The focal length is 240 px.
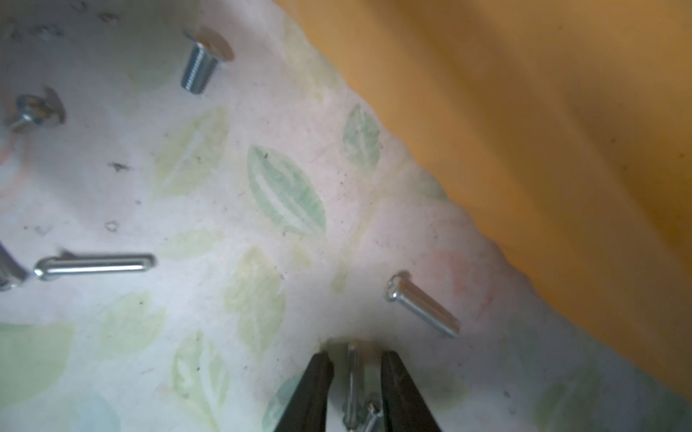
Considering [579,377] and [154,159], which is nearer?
[154,159]

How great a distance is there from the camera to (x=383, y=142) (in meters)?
0.090

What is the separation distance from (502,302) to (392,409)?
6.0cm

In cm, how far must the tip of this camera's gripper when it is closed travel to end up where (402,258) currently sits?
4.3

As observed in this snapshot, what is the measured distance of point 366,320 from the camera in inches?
3.81

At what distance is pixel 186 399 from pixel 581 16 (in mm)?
200

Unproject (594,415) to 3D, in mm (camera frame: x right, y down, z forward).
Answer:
(111, 81, 109)

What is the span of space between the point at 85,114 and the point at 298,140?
0.071 m

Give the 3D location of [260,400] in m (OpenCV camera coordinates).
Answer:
(-0.036, 0.066, 0.098)

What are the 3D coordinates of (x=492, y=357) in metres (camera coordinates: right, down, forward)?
(0.060, 0.052, 0.102)

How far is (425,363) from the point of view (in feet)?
0.329

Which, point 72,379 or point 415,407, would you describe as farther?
point 72,379

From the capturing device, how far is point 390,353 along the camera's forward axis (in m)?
0.092

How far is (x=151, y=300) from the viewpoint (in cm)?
9.1

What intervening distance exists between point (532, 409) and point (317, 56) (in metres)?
0.162

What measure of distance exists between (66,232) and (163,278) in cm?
3.5

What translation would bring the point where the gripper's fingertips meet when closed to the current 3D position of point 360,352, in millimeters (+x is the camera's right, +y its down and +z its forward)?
(4, -2, 3)

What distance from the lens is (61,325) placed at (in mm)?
90

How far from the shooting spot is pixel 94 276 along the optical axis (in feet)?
0.291

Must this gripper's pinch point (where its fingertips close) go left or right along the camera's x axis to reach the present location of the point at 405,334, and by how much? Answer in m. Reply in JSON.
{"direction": "right", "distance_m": 0.022}

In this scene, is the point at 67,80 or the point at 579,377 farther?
the point at 579,377

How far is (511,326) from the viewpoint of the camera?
0.333 feet

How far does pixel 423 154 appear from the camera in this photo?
0.296ft

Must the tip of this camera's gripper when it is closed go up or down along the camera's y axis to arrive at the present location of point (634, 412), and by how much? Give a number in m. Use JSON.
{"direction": "down", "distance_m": 0.030}

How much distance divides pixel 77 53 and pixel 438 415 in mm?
182
